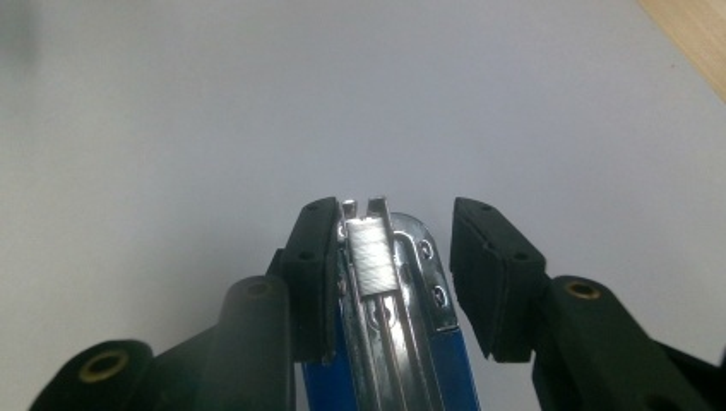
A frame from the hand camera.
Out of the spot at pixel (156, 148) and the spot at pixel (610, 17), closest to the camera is the spot at pixel (156, 148).
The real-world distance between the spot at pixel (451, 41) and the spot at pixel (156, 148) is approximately 162 millimetres.
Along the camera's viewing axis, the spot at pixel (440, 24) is 212 millimetres out.
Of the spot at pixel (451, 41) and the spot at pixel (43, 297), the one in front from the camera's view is the spot at pixel (43, 297).
